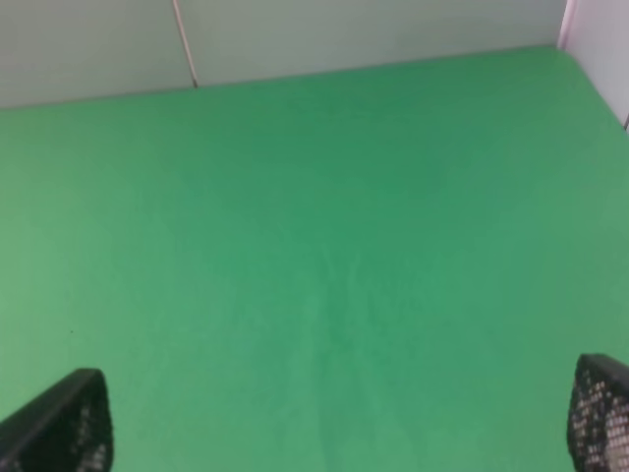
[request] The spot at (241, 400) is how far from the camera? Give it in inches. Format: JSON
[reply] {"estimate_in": 15.6}
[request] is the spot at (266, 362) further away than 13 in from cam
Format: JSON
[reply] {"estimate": true}
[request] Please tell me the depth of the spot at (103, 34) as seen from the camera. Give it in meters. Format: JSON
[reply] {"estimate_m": 0.606}
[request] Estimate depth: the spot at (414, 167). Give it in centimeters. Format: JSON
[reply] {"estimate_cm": 54.0}
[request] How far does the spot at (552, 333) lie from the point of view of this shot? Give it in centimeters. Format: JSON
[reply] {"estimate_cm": 41.2}
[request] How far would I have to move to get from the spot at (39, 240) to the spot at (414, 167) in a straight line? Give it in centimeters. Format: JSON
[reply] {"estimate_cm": 33.3}
